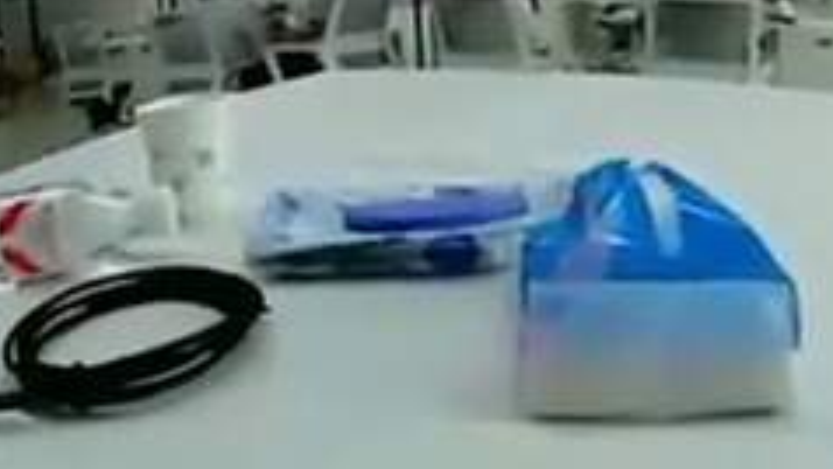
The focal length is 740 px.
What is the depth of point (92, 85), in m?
4.33
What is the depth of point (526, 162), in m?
0.63
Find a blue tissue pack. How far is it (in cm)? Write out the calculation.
Location: (656, 295)
Opposite edges: (523, 290), (796, 290)
Size in the image = 796 - 523 = 273 px
Real size ~ 10.0 cm
Depth = focal length * real size / size in the image = 740 * 10.0 / 273 = 27.1 cm
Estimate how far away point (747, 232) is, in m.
0.27
